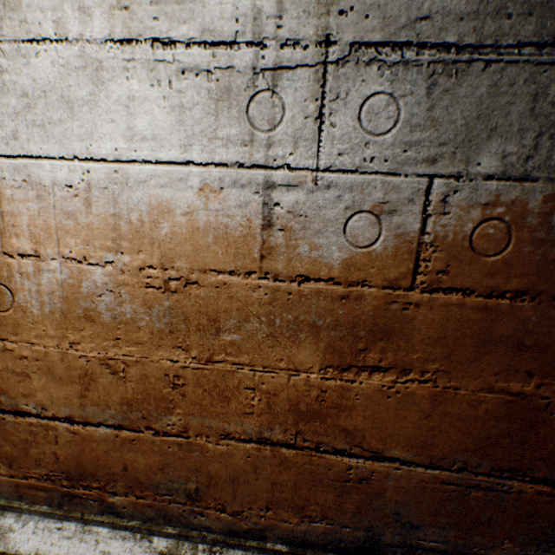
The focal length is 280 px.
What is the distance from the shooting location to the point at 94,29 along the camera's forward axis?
823 mm

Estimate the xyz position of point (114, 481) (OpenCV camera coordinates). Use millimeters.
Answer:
(-669, 840, 1142)

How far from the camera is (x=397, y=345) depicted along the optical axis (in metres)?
0.91

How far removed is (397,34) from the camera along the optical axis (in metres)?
0.75

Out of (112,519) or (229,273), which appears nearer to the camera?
(229,273)

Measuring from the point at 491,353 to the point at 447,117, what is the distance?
28.7 inches

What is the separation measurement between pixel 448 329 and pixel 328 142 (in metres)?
0.69

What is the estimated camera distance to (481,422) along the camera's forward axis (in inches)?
36.8

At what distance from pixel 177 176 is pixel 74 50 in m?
0.47

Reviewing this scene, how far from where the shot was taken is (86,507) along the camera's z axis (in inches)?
46.6

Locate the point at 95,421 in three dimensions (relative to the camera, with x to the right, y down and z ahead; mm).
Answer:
(-716, 569, 1094)

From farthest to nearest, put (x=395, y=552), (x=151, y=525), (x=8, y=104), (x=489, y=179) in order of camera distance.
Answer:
(x=151, y=525) > (x=395, y=552) > (x=8, y=104) > (x=489, y=179)

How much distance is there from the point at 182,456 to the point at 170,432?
0.11 m

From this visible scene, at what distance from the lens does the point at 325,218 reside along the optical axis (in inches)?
33.8

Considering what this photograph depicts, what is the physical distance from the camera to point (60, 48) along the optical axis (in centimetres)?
84

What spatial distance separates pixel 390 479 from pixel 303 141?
120 centimetres

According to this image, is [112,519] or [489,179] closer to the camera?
[489,179]

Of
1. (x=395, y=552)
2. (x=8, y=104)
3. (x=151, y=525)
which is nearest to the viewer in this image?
(x=8, y=104)

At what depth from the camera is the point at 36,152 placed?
91 cm

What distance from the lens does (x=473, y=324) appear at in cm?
88

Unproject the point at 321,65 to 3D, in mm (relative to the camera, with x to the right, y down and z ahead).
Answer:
(123, -597, 782)

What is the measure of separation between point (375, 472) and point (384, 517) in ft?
0.66

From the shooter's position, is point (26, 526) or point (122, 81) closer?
point (122, 81)
